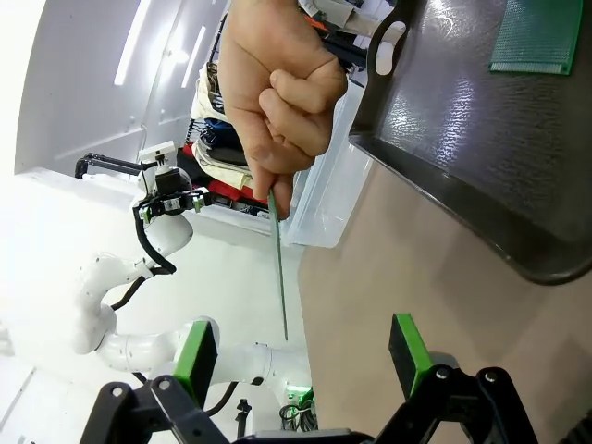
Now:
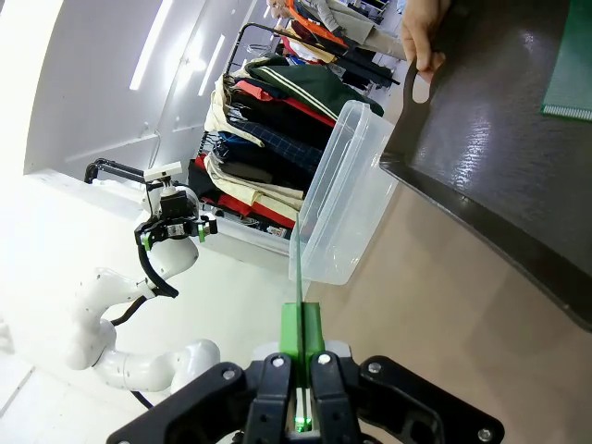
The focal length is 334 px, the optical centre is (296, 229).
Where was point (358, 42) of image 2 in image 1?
[338, 25]
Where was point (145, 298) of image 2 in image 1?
[144, 278]
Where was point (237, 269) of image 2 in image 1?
[230, 253]
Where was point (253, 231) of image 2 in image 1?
[244, 216]
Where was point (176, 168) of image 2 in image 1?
[168, 147]
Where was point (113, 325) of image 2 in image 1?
[113, 309]
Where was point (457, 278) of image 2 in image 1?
[433, 220]
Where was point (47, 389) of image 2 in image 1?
[50, 389]
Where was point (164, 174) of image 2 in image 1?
[157, 153]
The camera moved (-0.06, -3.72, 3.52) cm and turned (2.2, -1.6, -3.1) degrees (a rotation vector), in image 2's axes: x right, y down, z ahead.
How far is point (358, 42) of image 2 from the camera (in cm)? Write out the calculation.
In image 1: (338, 25)
Lens distortion: too large to triangulate
Depth by eye ≈ 261.9 cm
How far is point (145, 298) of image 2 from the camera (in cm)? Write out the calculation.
In image 1: (144, 278)
Lens distortion: too large to triangulate
Depth by eye ≈ 78.5 cm
